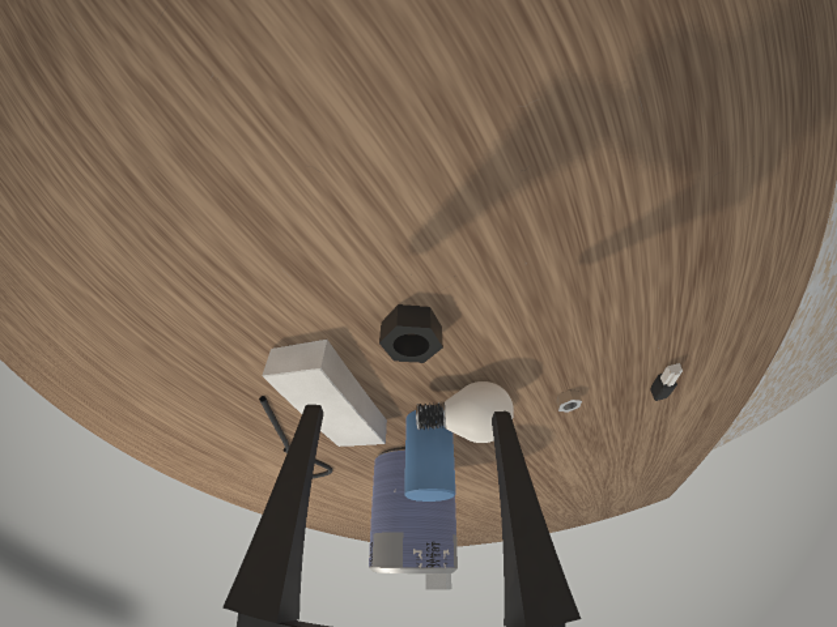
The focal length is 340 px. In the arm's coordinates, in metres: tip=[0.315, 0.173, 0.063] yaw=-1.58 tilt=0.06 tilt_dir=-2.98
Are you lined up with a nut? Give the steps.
Nut: pixel (411, 324)
Spot straight below the gripper: (409, 328)
Gap right in the picture ≈ 0.001 m
Gap up in the picture ≈ 0.001 m
Picture right, in the arm's axes = (cos(yaw), sin(yaw)) = (cos(-1.58), sin(-1.58)) = (-0.009, -1.000)
Picture up, in the arm's axes = (-sin(yaw), cos(yaw)) = (1.000, -0.009)
Move = gap right * picture right + gap up * picture up = 0.001 * (-0.009, -1.000) + 0.001 * (1.000, -0.009) = (0.001, -0.001) m
Goal = tip + move = (0.315, 0.173) + (0.001, -0.001) = (0.316, 0.172) m
Length of the move = sqrt(0.001^2 + (-0.001)^2) = 0.001 m
Lined up (within 0.02 m)? 0.001 < 0.02, so yes
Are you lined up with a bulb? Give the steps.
Bulb: pixel (467, 412)
Spot straight below the gripper: (409, 328)
Gap right in the picture ≈ 0.034 m
Gap up in the picture ≈ -0.055 m
Picture right, in the arm's axes = (cos(yaw), sin(yaw)) = (cos(-1.58), sin(-1.58)) = (-0.009, -1.000)
Picture up, in the arm's axes = (-sin(yaw), cos(yaw)) = (1.000, -0.009)
Move = gap right * picture right + gap up * picture up = 0.034 * (-0.009, -1.000) + (-0.055) * (1.000, -0.009) = (-0.055, -0.034) m
Goal = tip + move = (0.315, 0.173) + (-0.055, -0.034) = (0.260, 0.139) m
Length of the move = sqrt((-0.055)^2 + (-0.034)^2) = 0.065 m
Lined up (within 0.02 m)? 0.065 >= 0.02, so no
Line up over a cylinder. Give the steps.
Cylinder: pixel (429, 463)
Spot straight below the gripper: (409, 328)
Gap right in the picture ≈ 0.015 m
Gap up in the picture ≈ -0.095 m
Picture right, in the arm's axes = (cos(yaw), sin(yaw)) = (cos(-1.58), sin(-1.58)) = (-0.009, -1.000)
Picture up, in the arm's axes = (-sin(yaw), cos(yaw)) = (1.000, -0.009)
Move = gap right * picture right + gap up * picture up = 0.015 * (-0.009, -1.000) + (-0.095) * (1.000, -0.009) = (-0.095, -0.014) m
Goal = tip + move = (0.315, 0.173) + (-0.095, -0.014) = (0.220, 0.159) m
Length of the move = sqrt((-0.095)^2 + (-0.014)^2) = 0.096 m
Lined up already (within 0.02 m)? 0.096 >= 0.02, so no
